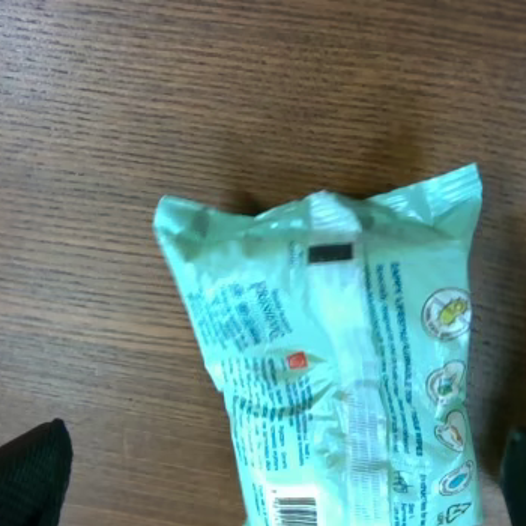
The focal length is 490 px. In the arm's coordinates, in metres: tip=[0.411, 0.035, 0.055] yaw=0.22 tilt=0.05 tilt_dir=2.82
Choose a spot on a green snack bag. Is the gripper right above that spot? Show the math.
Green snack bag: pixel (325, 292)
Spot straight below the gripper: (290, 366)
Error right in the image ~ 0.009 m
Error up in the image ~ 0.021 m
Image right, in the arm's axes = (cos(yaw), sin(yaw)) = (cos(0.22), sin(0.22)) = (0.976, 0.218)
Image up, in the arm's axes = (-sin(yaw), cos(yaw)) = (-0.218, 0.976)
Move = error right * image right + error up * image up = 0.009 * (0.976, 0.218) + 0.021 * (-0.218, 0.976) = (0.004, 0.022) m
Goal = tip + move = (0.411, 0.035) + (0.004, 0.022) = (0.415, 0.057) m
Distance to move = sqrt(0.004**2 + 0.022**2) = 0.022 m
Lined up (within 0.02 m)? 0.022 >= 0.02, so no
